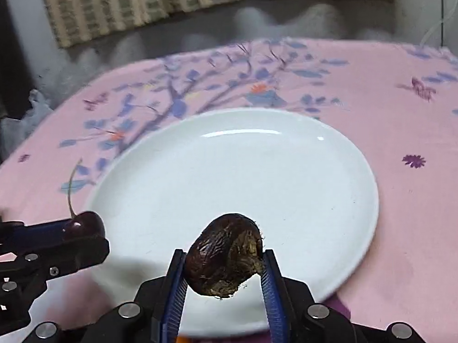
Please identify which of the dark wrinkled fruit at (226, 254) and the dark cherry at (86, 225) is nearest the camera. dark wrinkled fruit
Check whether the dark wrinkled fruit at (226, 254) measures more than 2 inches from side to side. no
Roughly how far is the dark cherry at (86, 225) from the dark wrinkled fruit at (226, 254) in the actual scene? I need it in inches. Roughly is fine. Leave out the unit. 4
